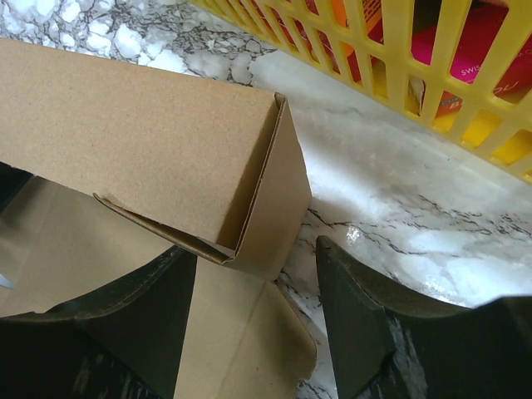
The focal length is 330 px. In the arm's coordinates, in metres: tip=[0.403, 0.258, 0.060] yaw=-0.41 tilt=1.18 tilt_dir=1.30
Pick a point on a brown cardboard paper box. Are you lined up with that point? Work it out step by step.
Brown cardboard paper box: pixel (194, 158)
Going straight down, the gripper lands at: (254, 244)
Error right in the picture ≈ 0.004 m
Error up in the picture ≈ 0.017 m
Picture right, in the arm's axes = (cos(yaw), sin(yaw)) = (cos(-0.41), sin(-0.41)) = (0.917, -0.399)
Picture up, in the arm's axes = (-sin(yaw), cos(yaw)) = (0.399, 0.917)
Move = error right × picture right + error up × picture up = 0.004 × (0.917, -0.399) + 0.017 × (0.399, 0.917) = (0.010, 0.014) m
New position = tip + move = (0.403, 0.258) + (0.010, 0.014) = (0.413, 0.272) m
Length of the move = √(0.010² + 0.014²) = 0.017 m
Lined up (within 0.02 m)? 0.017 < 0.02, so yes
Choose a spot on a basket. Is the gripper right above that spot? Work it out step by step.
Basket: pixel (492, 125)
Going straight down, the gripper lands at: (254, 244)
Error right in the picture ≈ 0.101 m
Error up in the picture ≈ 0.039 m
Picture right, in the arm's axes = (cos(yaw), sin(yaw)) = (cos(-0.41), sin(-0.41)) = (0.917, -0.399)
Picture up, in the arm's axes = (-sin(yaw), cos(yaw)) = (0.399, 0.917)
Move = error right × picture right + error up × picture up = 0.101 × (0.917, -0.399) + 0.039 × (0.399, 0.917) = (0.108, -0.005) m
New position = tip + move = (0.403, 0.258) + (0.108, -0.005) = (0.511, 0.253) m
Length of the move = √(0.108² + (-0.005)²) = 0.108 m
Lined up (within 0.02 m)? 0.108 ≥ 0.02, so no
